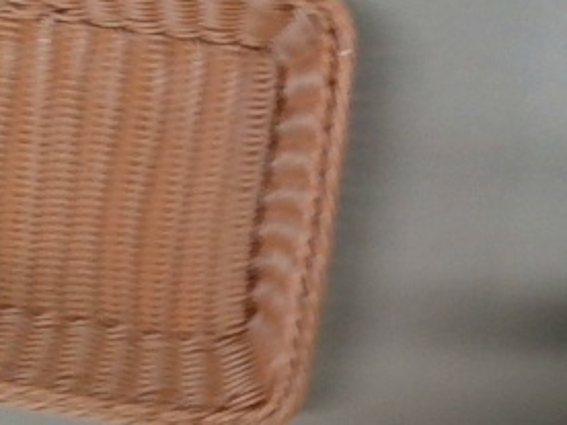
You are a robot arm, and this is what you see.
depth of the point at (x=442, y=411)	48.3cm
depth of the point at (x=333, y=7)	38.7cm
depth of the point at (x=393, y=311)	47.5cm
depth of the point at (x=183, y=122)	45.9cm
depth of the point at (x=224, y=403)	44.0cm
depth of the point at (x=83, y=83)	45.9cm
